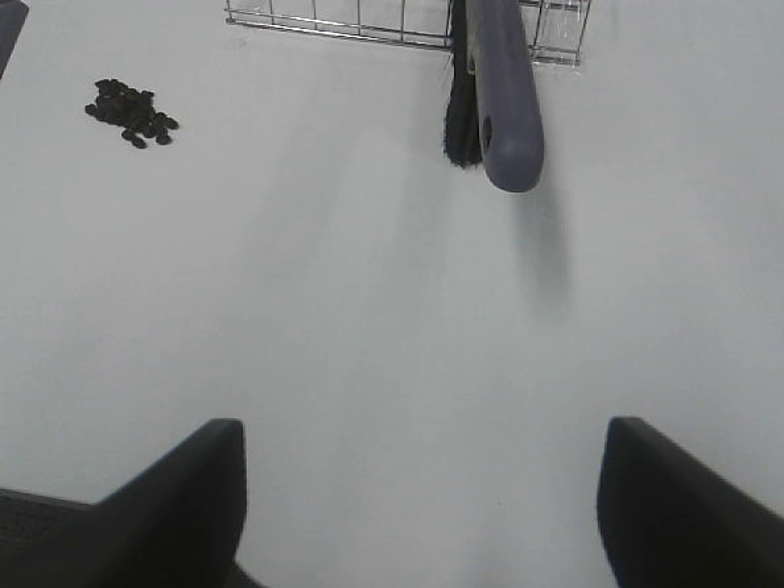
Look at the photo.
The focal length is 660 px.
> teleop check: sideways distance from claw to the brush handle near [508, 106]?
4.4 centimetres to the right
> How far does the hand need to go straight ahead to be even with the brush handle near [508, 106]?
~21.3 centimetres
